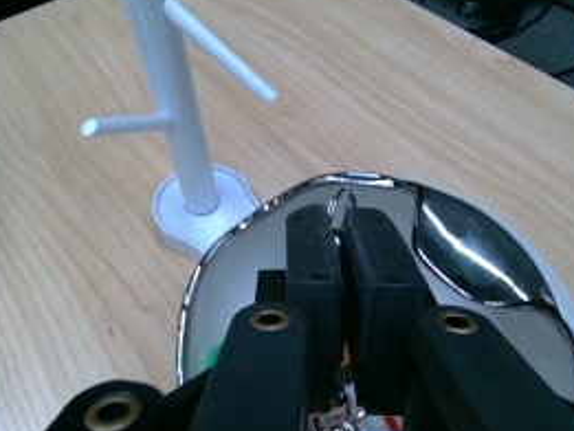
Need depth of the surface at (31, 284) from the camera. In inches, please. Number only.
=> 10.6
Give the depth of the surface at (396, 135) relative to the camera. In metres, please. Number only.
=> 0.326
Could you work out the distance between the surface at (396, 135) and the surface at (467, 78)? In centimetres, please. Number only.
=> 8.4
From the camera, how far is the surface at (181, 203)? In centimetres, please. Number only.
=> 28.3
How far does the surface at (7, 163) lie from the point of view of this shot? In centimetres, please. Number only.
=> 32.8
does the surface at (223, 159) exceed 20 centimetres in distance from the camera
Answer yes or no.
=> yes
